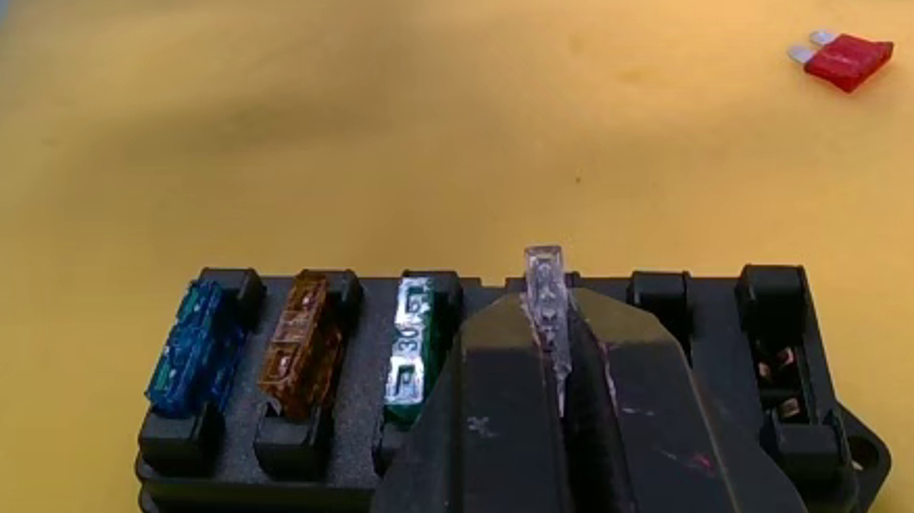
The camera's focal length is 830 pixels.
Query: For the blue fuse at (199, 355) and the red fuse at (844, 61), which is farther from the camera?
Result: The red fuse
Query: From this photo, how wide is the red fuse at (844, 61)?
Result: 2.0 centimetres
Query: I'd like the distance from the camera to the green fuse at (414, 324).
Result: 11.6 centimetres
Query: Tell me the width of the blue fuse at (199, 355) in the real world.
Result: 1.1 centimetres
